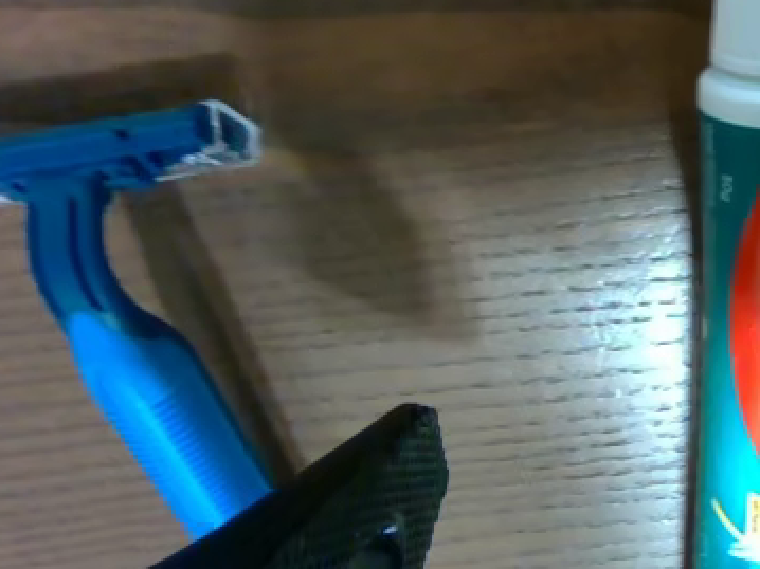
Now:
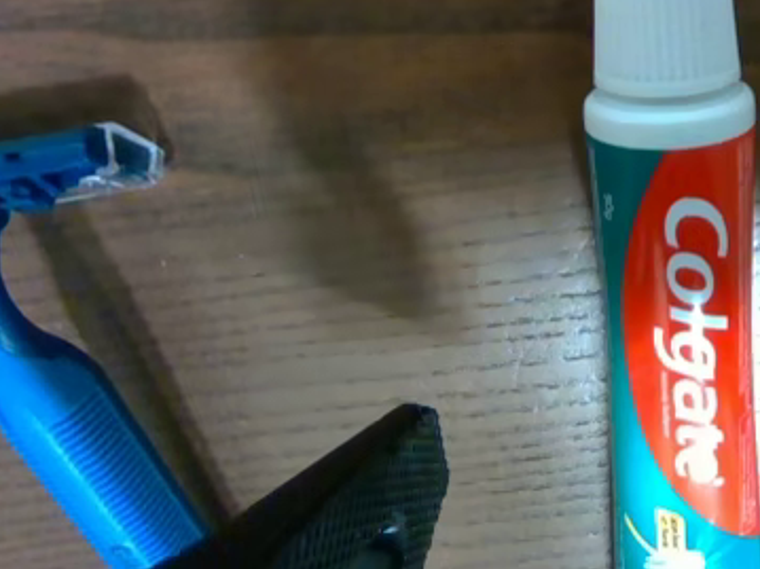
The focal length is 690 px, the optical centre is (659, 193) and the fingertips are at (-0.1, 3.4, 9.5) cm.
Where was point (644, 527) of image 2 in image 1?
[734, 512]
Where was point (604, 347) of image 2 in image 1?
[695, 332]
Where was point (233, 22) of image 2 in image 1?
out of view
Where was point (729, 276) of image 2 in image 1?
out of view
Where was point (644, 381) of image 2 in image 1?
[748, 365]
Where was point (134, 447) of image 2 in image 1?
[226, 429]
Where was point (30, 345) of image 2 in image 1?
[133, 324]
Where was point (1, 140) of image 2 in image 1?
[106, 117]
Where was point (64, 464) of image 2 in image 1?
[162, 444]
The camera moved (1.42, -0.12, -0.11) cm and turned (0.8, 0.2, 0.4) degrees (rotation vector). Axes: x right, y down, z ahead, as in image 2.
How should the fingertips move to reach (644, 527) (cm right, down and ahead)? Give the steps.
Match in image 1: (734, 512)
Lens distortion: small
Corrected for the turn = (734, 512) rotated by (-0.8, -0.2, -0.4) degrees = (734, 523)
Parallax in x = 734 − 644 = 90 px
Pixels from centre = 734 − 659 = 75 px
Depth = (focal length × move right − pixels from centre × move ahead) ÷ parallax = (690 × 1.42 − 75 × (-0.11)) ÷ 90 = (979.8 − (-8.25)) ÷ 90 = 988.05 ÷ 90 = 11.0 cm
Right of the camera = (x − centre x) × depth ÷ focal length = (644 − 659) × 11.0 ÷ 690 = -0.2 cm
Down from the camera = (y − centre y) × depth ÷ focal length = (527 − 193) × 11.0 ÷ 690 = 5.3 cm
From the fingertips = (right, down, depth) − fingertips = (-0.2, 5.3, 11.0) − (-0.1, 3.4, 9.5) = (-0.1, 1.9, 1.5) cm
Would closing now pinch that exact spot? no
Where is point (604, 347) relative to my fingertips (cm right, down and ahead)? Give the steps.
Match in image 1: (695, 332)
Lens distortion: small
Corrected for the turn = (695, 332) rotated by (-0.8, -0.2, -0.4) degrees = (694, 342)
Parallax in x = 694 − 604 = 90 px
Pixels from centre = 694 − 659 = 35 px
Depth = (focal length × move right − pixels from centre × move ahead) ÷ parallax = (690 × 1.42 − 35 × (-0.11)) ÷ 90 = (979.8 − (-3.85)) ÷ 90 = 983.65 ÷ 90 = 10.9 cm
Right of the camera = (x − centre x) × depth ÷ focal length = (604 − 659) × 10.9 ÷ 690 = -0.9 cm
Down from the camera = (y − centre y) × depth ÷ focal length = (347 − 193) × 10.9 ÷ 690 = 2.4 cm
From the fingertips = (right, down, depth) − fingertips = (-0.9, 2.4, 10.9) − (-0.1, 3.4, 9.5) = (-0.8, -1.0, 1.4) cm
Would closing now pinch that exact spot? no
